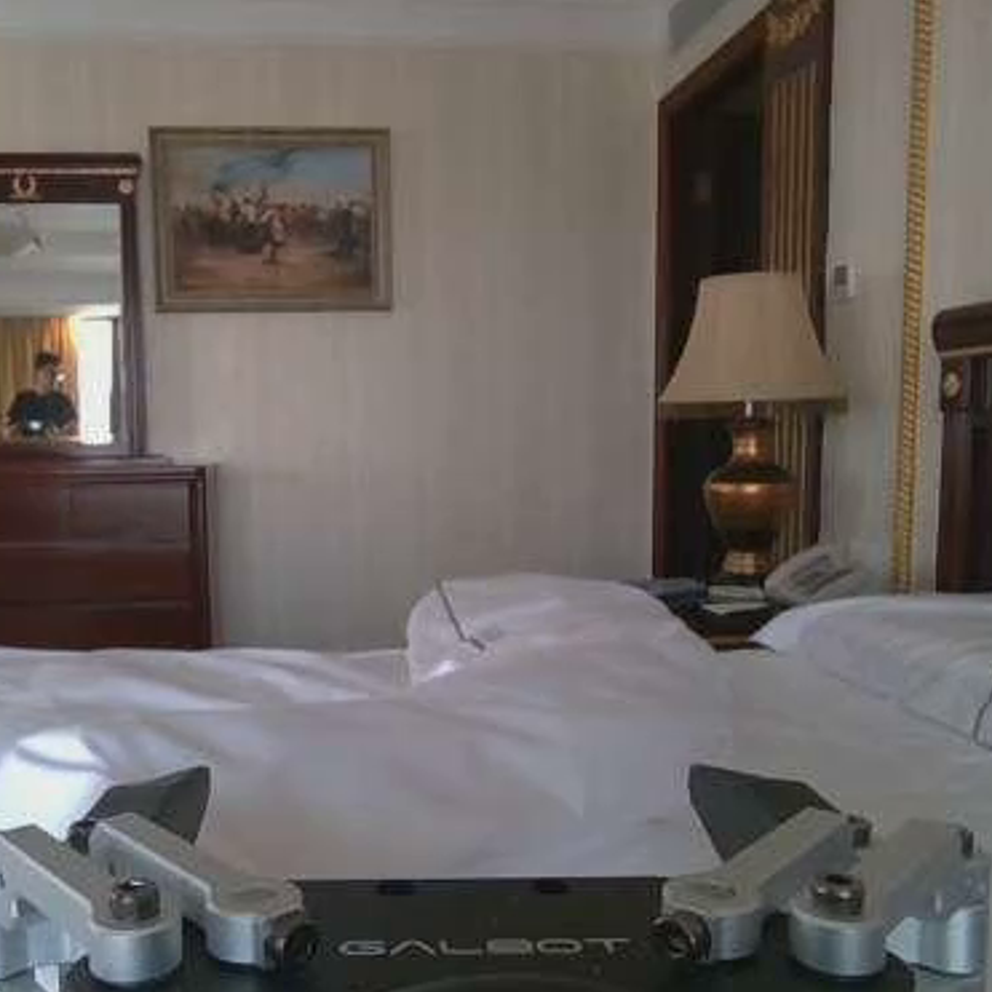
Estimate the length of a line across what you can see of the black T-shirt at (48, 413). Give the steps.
Real size: about 22.0 cm
Edge pixels: (9, 413), (76, 413)
Size in the image = 76 - 9 = 67 px
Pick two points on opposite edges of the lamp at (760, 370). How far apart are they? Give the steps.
Real size: about 57.8 cm
Edge pixels: (708, 515), (795, 276)
Size in the image = sqrt((795 - 708)^2 + (515 - 276)^2) = 254 px
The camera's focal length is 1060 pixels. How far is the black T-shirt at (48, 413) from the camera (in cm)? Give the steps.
Distance = focal length * real size / size in the image = 1060 * 22.0 / 67 = 348.1 cm
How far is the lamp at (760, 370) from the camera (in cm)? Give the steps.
Distance = focal length * real size / size in the image = 1060 * 57.8 / 254 = 241.2 cm
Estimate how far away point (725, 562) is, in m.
2.542
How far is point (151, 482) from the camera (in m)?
3.153
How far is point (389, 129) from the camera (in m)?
3.564
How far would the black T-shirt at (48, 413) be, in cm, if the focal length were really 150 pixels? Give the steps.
Distance = focal length * real size / size in the image = 150 * 22.0 / 67 = 49.3 cm
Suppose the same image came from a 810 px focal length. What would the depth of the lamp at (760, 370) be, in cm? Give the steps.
Distance = focal length * real size / size in the image = 810 * 57.8 / 254 = 184.3 cm
